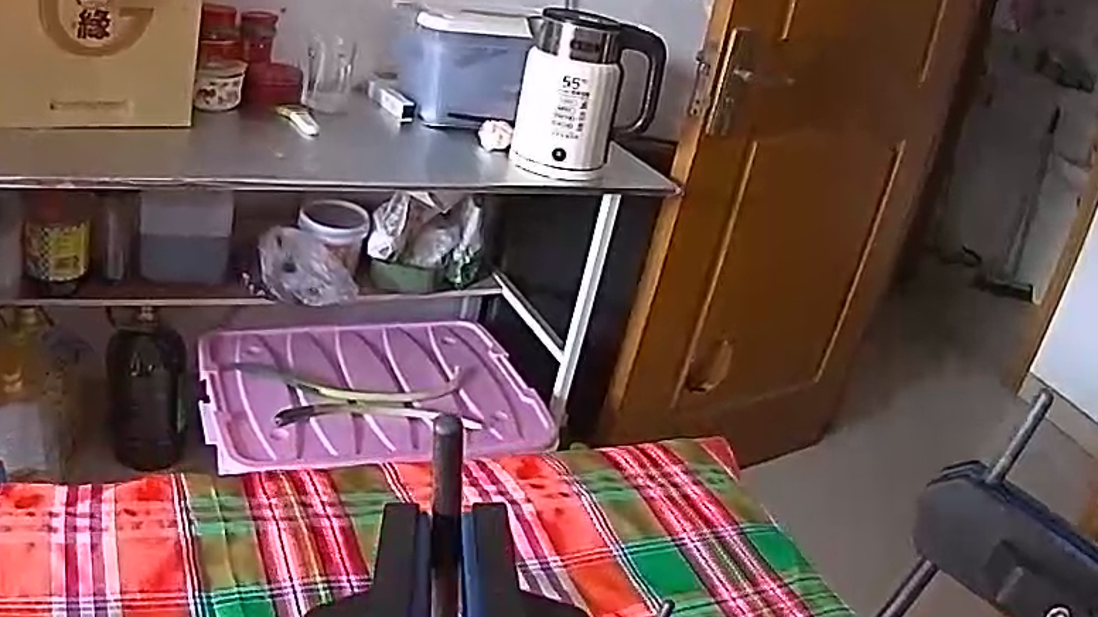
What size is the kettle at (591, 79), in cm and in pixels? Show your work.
Physical span ≈ 24.0 cm
Opposite edges: (573, 176), (604, 17)
Apparent span = √((604 − 573)² + (176 − 17)²) = 162 px
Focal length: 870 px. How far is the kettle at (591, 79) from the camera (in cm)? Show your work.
Distance = focal length × physical span / apparent span = 870 × 24.0 / 162 = 128.9 cm
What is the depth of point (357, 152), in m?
1.256
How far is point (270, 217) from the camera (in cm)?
155.3
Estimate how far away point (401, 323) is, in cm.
162.1
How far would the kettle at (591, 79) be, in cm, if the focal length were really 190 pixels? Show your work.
Distance = focal length × physical span / apparent span = 190 × 24.0 / 162 = 28.1 cm
